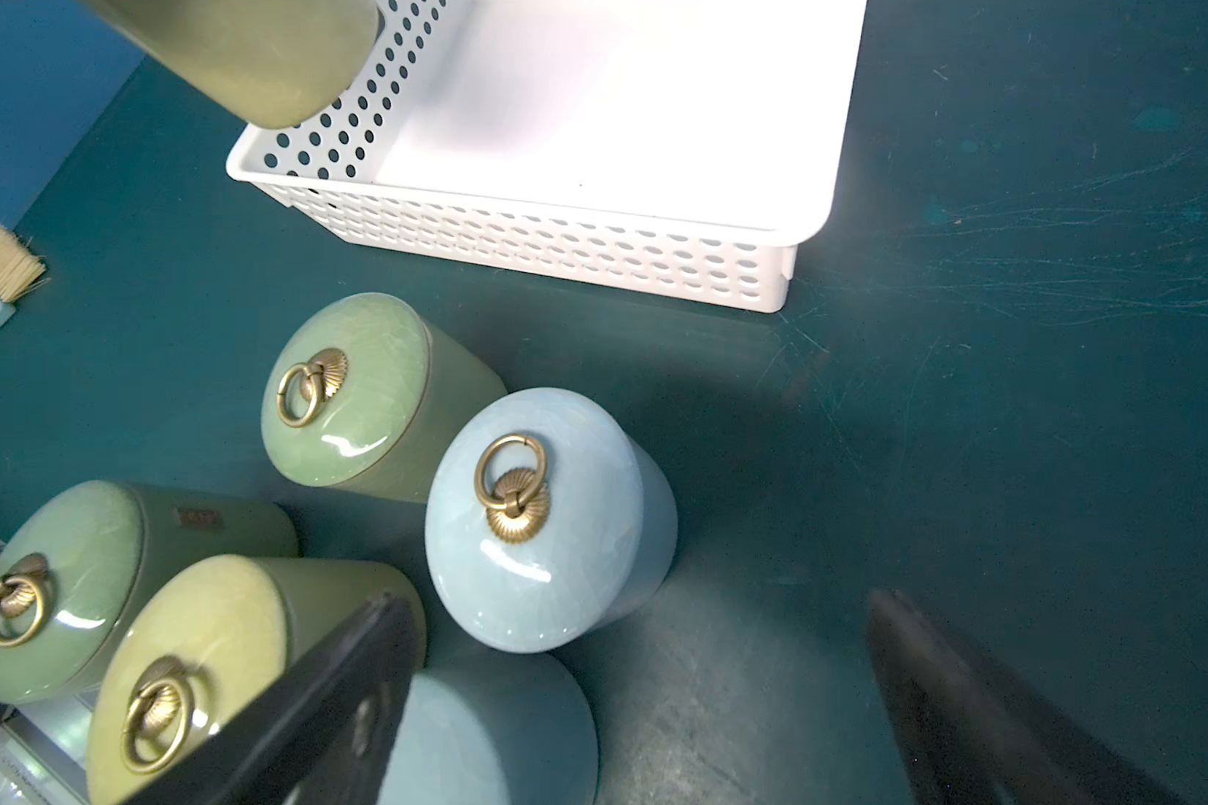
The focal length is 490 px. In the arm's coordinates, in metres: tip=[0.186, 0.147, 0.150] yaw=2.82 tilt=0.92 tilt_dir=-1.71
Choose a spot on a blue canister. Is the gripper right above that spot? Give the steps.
Blue canister: pixel (497, 739)
Going straight down, the gripper lands at: (708, 612)
Offset right in the picture ≈ -0.059 m
Offset up in the picture ≈ -0.032 m
Picture right, in the arm's axes = (cos(yaw), sin(yaw)) = (cos(2.82), sin(2.82)) = (-0.949, 0.316)
Picture up, in the arm's axes = (-sin(yaw), cos(yaw)) = (-0.316, -0.949)
Move = offset right × picture right + offset up × picture up = -0.059 × (-0.949, 0.316) + (-0.032) × (-0.316, -0.949) = (0.066, 0.012) m
New position = tip + move = (0.186, 0.147) + (0.066, 0.012) = (0.252, 0.159) m
Length of the move = √(0.066² + 0.012²) = 0.067 m
Lined up (within 0.02 m)? 0.067 ≥ 0.02, so no
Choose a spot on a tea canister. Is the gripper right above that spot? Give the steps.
Tea canister: pixel (551, 507)
Going straight down, the gripper lands at: (708, 612)
Offset right in the picture ≈ -0.041 m
Offset up in the picture ≈ 0.031 m
Picture right, in the arm's axes = (cos(yaw), sin(yaw)) = (cos(2.82), sin(2.82)) = (-0.949, 0.316)
Picture up, in the arm's axes = (-sin(yaw), cos(yaw)) = (-0.316, -0.949)
Move = offset right × picture right + offset up × picture up = -0.041 × (-0.949, 0.316) + 0.031 × (-0.316, -0.949) = (0.029, -0.042) m
New position = tip + move = (0.186, 0.147) + (0.029, -0.042) = (0.215, 0.105) m
Length of the move = √(0.029² + (-0.042)²) = 0.051 m
Lined up (within 0.02 m)? 0.051 ≥ 0.02, so no
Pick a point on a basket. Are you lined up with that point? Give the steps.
Basket: pixel (590, 119)
Going straight down, the gripper lands at: (708, 612)
Offset right in the picture ≈ -0.065 m
Offset up in the picture ≈ 0.291 m
Picture right, in the arm's axes = (cos(yaw), sin(yaw)) = (cos(2.82), sin(2.82)) = (-0.949, 0.316)
Picture up, in the arm's axes = (-sin(yaw), cos(yaw)) = (-0.316, -0.949)
Move = offset right × picture right + offset up × picture up = -0.065 × (-0.949, 0.316) + 0.291 × (-0.316, -0.949) = (-0.030, -0.297) m
New position = tip + move = (0.186, 0.147) + (-0.030, -0.297) = (0.156, -0.150) m
Length of the move = √((-0.030)² + (-0.297)²) = 0.299 m
Lined up (within 0.02 m)? 0.299 ≥ 0.02, so no
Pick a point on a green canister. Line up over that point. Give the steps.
Green canister: pixel (376, 389)
Going straight down, the gripper lands at: (708, 612)
Offset right in the picture ≈ -0.124 m
Offset up in the picture ≈ 0.077 m
Picture right, in the arm's axes = (cos(yaw), sin(yaw)) = (cos(2.82), sin(2.82)) = (-0.949, 0.316)
Picture up, in the arm's axes = (-sin(yaw), cos(yaw)) = (-0.316, -0.949)
Move = offset right × picture right + offset up × picture up = -0.124 × (-0.949, 0.316) + 0.077 × (-0.316, -0.949) = (0.093, -0.112) m
New position = tip + move = (0.186, 0.147) + (0.093, -0.112) = (0.279, 0.035) m
Length of the move = √(0.093² + (-0.112)²) = 0.146 m
Lined up before the move (within 0.02 m)? 0.146 ≥ 0.02, so no
